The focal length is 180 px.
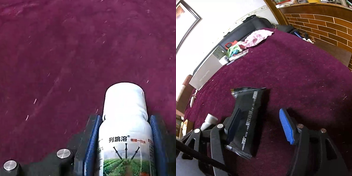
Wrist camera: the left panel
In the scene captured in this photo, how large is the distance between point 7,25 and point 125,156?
22.2cm

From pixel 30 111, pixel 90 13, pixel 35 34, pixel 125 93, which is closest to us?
pixel 125 93

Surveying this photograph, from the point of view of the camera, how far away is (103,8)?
249 millimetres

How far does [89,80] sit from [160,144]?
103mm

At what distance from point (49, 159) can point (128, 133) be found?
44 mm

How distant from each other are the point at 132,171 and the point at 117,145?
0.016 metres

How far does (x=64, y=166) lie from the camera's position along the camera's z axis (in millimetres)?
76

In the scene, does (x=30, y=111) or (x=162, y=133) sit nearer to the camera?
(x=162, y=133)

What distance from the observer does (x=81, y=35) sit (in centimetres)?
21.1

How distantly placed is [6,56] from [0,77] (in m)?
0.029

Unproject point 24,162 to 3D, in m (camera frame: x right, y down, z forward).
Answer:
(-0.052, 0.058, 0.127)

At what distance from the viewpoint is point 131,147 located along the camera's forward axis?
0.287ft

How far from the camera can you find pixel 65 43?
0.665ft

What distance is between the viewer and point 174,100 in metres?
0.163

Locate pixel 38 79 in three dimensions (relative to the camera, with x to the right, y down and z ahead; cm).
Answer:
(-4.8, -0.7, 17.3)

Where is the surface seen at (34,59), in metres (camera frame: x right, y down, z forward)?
(-0.059, -0.030, 0.187)

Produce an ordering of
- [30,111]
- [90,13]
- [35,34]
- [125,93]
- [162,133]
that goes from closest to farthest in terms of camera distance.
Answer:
1. [162,133]
2. [125,93]
3. [30,111]
4. [35,34]
5. [90,13]

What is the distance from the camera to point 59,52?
194mm

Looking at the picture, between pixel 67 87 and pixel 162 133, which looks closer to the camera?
pixel 162 133

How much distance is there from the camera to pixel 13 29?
0.214m

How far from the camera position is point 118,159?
0.277 feet

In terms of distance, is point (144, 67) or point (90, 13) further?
point (90, 13)

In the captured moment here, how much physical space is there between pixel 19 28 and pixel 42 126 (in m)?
0.139
